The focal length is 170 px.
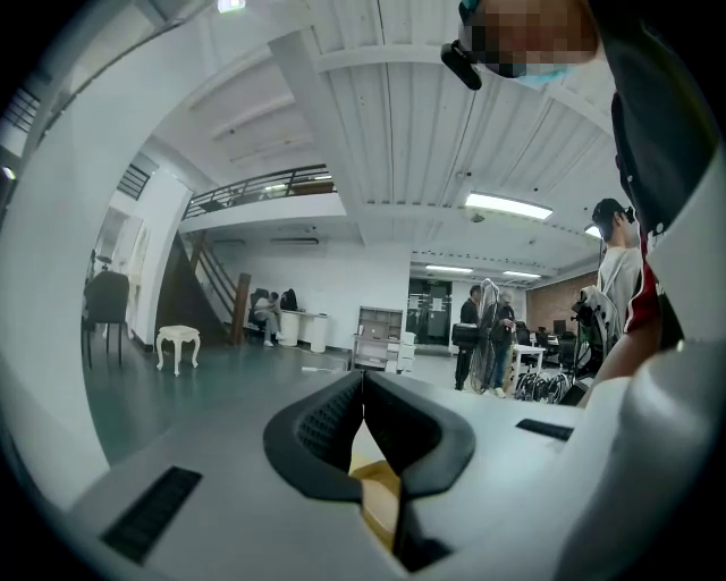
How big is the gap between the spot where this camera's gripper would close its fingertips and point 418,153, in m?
2.494

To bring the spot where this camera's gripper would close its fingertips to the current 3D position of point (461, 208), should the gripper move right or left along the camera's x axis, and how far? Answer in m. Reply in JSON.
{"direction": "right", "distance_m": 1.686}

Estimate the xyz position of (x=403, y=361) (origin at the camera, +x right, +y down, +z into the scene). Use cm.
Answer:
(93.6, 172.4, 386.7)

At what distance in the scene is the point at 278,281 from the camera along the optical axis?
176.04 inches

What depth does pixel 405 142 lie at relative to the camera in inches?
63.99

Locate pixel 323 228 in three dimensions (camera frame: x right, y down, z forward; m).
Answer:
(-0.969, -1.469, 3.962)

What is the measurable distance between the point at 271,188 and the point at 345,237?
2.338m

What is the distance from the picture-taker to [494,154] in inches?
57.82

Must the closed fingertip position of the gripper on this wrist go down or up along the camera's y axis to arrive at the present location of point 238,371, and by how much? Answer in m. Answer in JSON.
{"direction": "down", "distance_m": 0.951}

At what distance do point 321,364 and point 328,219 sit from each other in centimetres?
260.6

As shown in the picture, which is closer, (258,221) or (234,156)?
(258,221)

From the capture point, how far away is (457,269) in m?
4.580

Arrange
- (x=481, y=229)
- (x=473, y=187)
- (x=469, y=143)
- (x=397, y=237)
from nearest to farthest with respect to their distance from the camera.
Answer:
(x=469, y=143), (x=473, y=187), (x=481, y=229), (x=397, y=237)

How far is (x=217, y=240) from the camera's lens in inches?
178.99

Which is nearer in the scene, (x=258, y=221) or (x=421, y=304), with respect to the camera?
(x=258, y=221)

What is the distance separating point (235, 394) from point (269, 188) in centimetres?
456.9

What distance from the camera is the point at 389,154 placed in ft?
6.024

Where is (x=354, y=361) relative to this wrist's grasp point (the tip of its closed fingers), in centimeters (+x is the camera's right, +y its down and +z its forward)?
(-21.6, 152.7, 347.8)

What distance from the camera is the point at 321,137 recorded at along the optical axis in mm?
1391

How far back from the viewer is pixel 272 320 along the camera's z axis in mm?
3520

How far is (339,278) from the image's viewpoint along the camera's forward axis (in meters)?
4.219

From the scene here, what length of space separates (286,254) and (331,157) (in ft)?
11.413

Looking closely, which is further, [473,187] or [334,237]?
[334,237]

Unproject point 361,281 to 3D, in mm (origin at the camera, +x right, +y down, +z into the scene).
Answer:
(-65, -178, 4128)

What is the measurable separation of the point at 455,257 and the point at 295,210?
442.2 centimetres

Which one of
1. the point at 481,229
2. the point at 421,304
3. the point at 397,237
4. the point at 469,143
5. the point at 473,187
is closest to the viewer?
the point at 469,143

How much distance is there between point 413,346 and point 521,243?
12.116 feet
